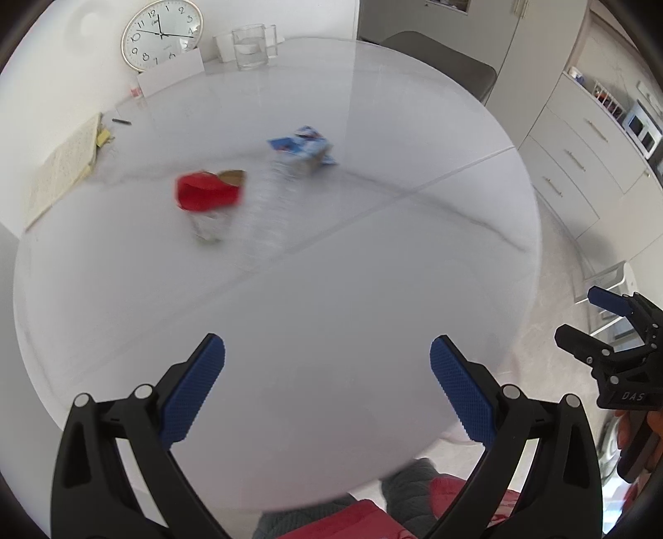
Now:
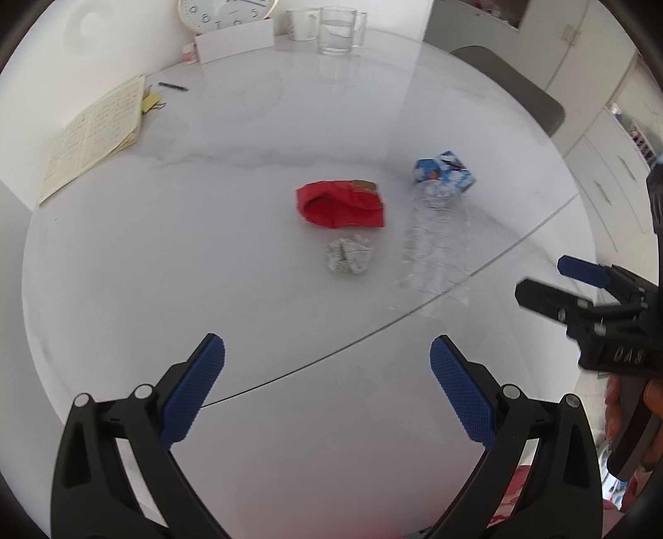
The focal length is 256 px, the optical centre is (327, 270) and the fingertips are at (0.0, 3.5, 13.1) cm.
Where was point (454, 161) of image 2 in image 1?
[311, 133]
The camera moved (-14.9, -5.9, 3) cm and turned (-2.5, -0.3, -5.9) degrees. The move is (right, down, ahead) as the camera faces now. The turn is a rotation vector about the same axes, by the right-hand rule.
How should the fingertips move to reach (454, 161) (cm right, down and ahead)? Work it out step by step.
In image 1: (311, 133)
Lens distortion: too large to triangulate
Depth by eye ≈ 25.2 cm
Right of the camera ≈ 14.9 cm
Down from the camera ≈ -12.7 cm
Offset = (right, down, depth) − fingertips = (14.9, -12.7, 25.2) − (0.0, 3.5, 13.1) = (14.9, -16.2, 12.1) cm
Is that point where the fingertips would close? no
